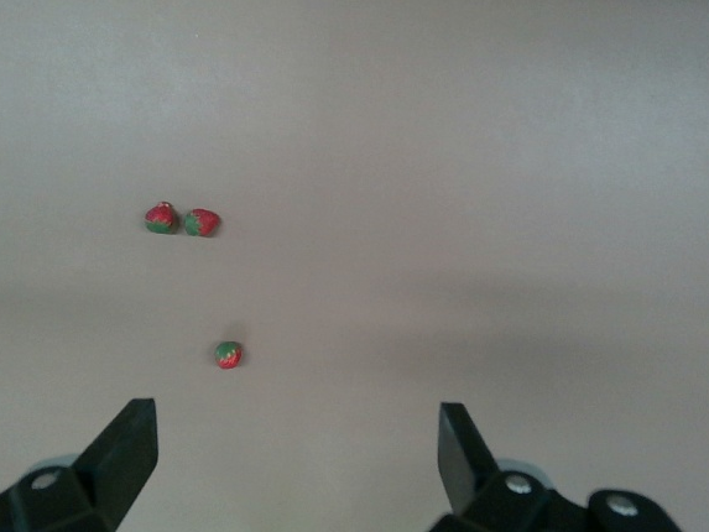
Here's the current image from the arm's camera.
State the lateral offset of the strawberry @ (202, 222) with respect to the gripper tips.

Left: 13.9 centimeters

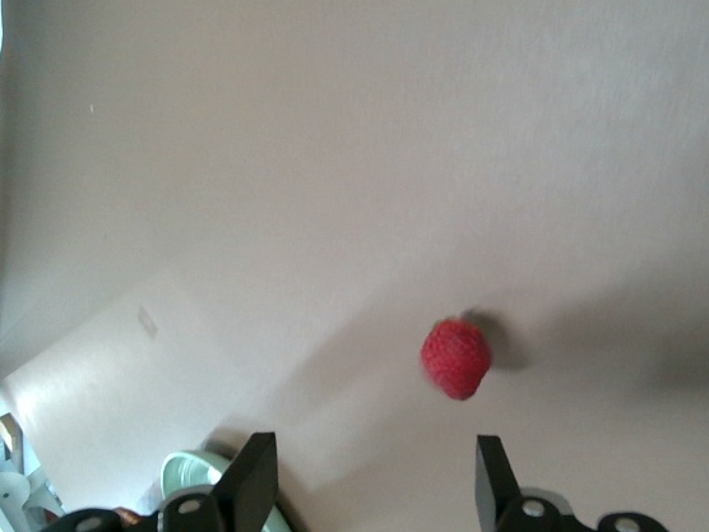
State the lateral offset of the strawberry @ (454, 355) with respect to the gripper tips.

Right: 3.1 centimeters

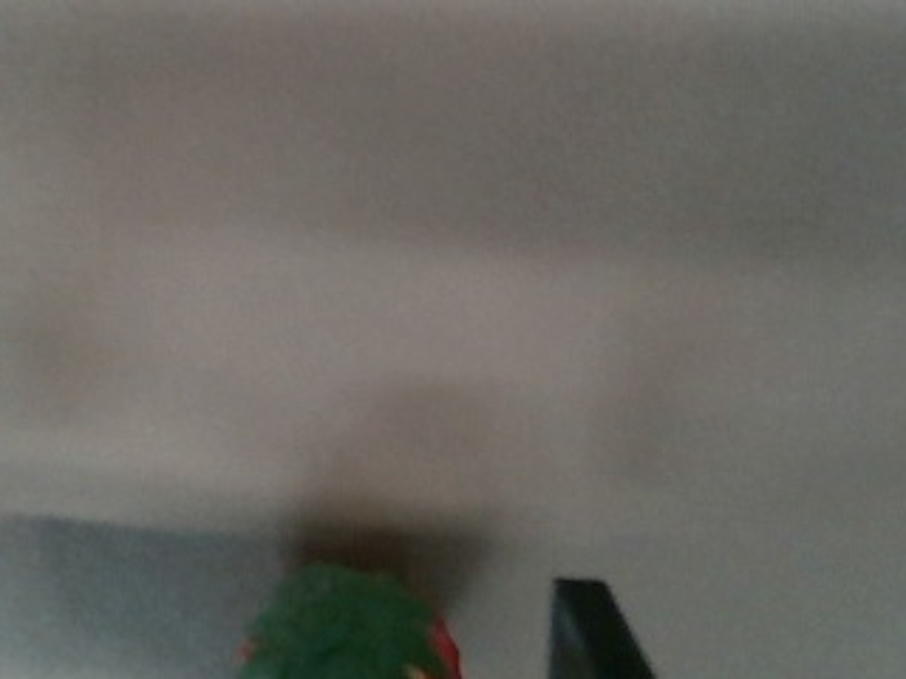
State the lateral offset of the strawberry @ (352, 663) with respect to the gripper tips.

Right: 1.4 centimeters

